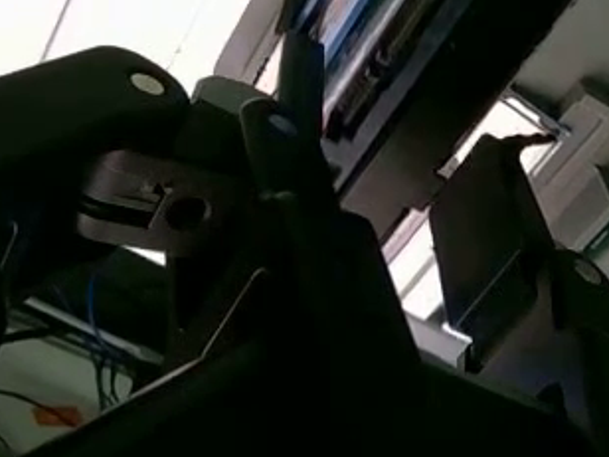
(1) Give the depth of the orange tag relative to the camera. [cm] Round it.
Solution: 139 cm
